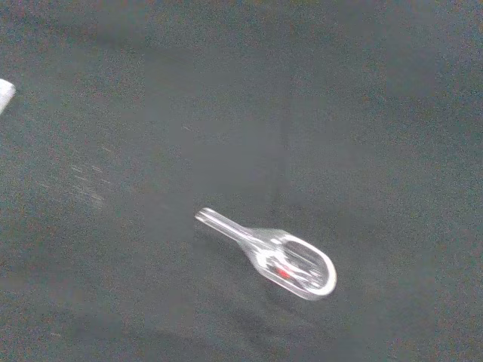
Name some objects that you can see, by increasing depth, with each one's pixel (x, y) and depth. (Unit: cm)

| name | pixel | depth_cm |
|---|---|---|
| clear plastic scoop | [284, 259] | 34.0 |
| white object | [7, 90] | 40.5 |

